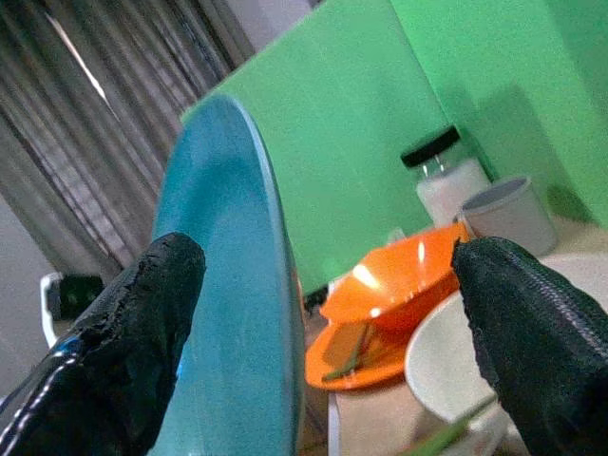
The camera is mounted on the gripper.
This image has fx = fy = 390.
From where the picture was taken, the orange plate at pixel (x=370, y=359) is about 17 in away.
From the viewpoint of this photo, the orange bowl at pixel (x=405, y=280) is 20 in away.
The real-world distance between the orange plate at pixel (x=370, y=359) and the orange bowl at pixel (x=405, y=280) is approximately 5 in.
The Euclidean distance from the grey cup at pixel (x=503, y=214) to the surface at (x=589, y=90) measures 6 in.
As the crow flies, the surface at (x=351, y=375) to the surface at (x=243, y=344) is 11 in.
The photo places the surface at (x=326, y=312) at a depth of 19 in.
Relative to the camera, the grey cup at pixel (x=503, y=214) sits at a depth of 17 in.
